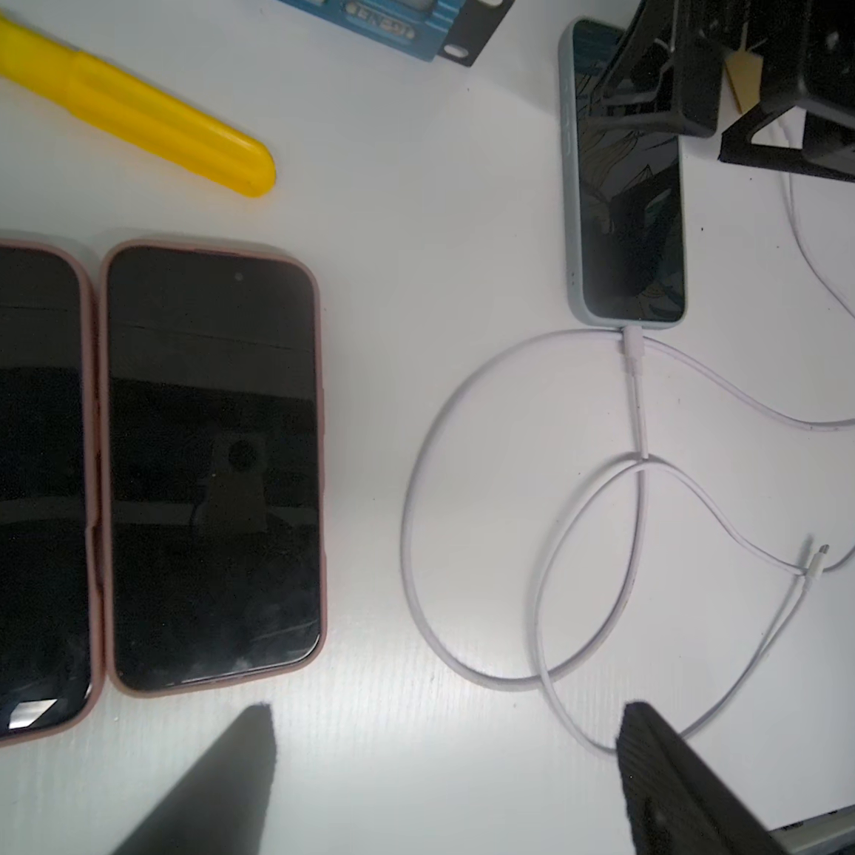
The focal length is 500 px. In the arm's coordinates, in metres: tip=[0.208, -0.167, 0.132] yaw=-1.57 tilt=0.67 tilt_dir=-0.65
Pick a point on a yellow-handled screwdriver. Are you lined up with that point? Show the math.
Yellow-handled screwdriver: at (117, 103)
Going straight down, the gripper lands at: (321, 590)
Offset right in the image: about -0.071 m
Offset up in the image: about 0.161 m
Image right, in the arm's axes = (cos(yaw), sin(yaw)) = (cos(-1.57), sin(-1.57)) = (0.001, -1.000)
Image up, in the arm's axes = (-sin(yaw), cos(yaw)) = (1.000, 0.001)
Move = offset right * image right + offset up * image up = -0.071 * (0.001, -1.000) + 0.161 * (1.000, 0.001) = (0.161, 0.071) m
Target = tip + move = (0.208, -0.167) + (0.161, 0.071) = (0.369, -0.096) m
Distance to move = sqrt(0.161^2 + 0.071^2) = 0.176 m
Lined up (within 0.02 m)? 0.176 >= 0.02, so no
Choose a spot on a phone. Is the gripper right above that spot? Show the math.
Phone: at (626, 272)
Going straight down, the gripper lands at: (321, 590)
Offset right in the image: about 0.156 m
Offset up in the image: about 0.142 m
Image right, in the arm's axes = (cos(yaw), sin(yaw)) = (cos(-1.57), sin(-1.57)) = (0.001, -1.000)
Image up, in the arm's axes = (-sin(yaw), cos(yaw)) = (1.000, 0.001)
Move = offset right * image right + offset up * image up = 0.156 * (0.001, -1.000) + 0.142 * (1.000, 0.001) = (0.142, -0.156) m
Target = tip + move = (0.208, -0.167) + (0.142, -0.156) = (0.350, -0.323) m
Distance to move = sqrt(0.142^2 + (-0.156)^2) = 0.211 m
Lined up (within 0.02 m)? 0.211 >= 0.02, so no
